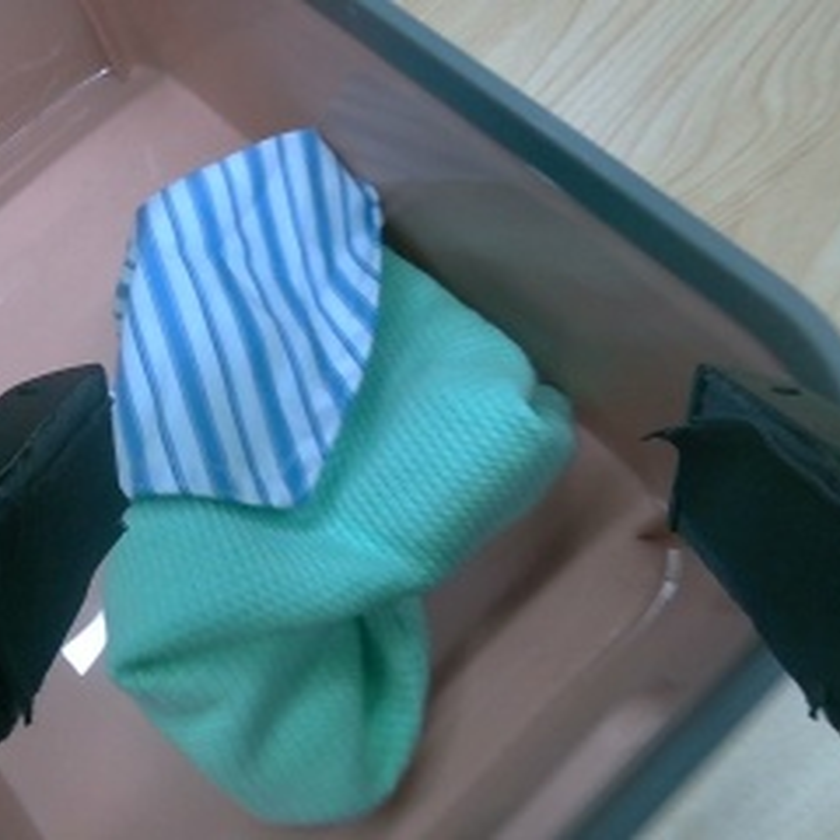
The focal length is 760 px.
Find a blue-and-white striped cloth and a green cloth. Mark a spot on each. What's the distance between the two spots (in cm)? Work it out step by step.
Blue-and-white striped cloth: at (250, 316), depth ≈ 16.7 cm
Green cloth: at (337, 593), depth ≈ 15.2 cm
Offset in the image plane ≈ 6.0 cm
Depth offset = 16.7 − 15.2 = 1.5 cm
Total distance = √(offset in the image plane² + depth offset²) = √(6.0² + 1.5²) = 6.2 cm
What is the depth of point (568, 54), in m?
0.246
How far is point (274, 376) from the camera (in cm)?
16.2
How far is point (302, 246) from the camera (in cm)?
18.2
